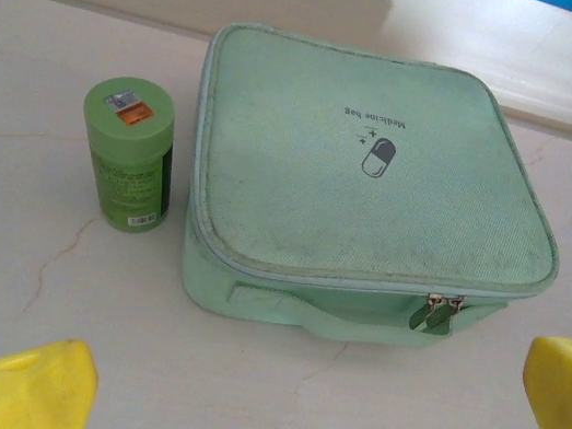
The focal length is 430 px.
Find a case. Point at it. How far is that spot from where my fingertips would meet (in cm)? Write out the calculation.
Where the fingertips would meet: at (308, 360), depth ≈ 9.4 cm
Case: at (362, 206), depth ≈ 27.9 cm
Forward = object depth − fingertip depth = 27.9 − 9.4 = 18.5 cm
Right of the fingertips ≈ 3.8 cm
Down from the fingertips ≈ -3.1 cm
Straight-line distance = √(forward² + right² + down²) = √(18.5² + 3.8² + (-3.1)²) = 19.1 cm
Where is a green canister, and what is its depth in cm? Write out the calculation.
Pixel: (129, 113)
Edge pixels: (91, 154), (171, 154)
Apparent size = 171 − 91 = 80 px
Physical size ≈ 4.5 cm
Depth = focal length × physical size / apparent size = 430 × 4.5 / 80 = 24.2 cm
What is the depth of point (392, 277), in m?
0.253
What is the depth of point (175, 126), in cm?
38.4
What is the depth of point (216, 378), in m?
0.279
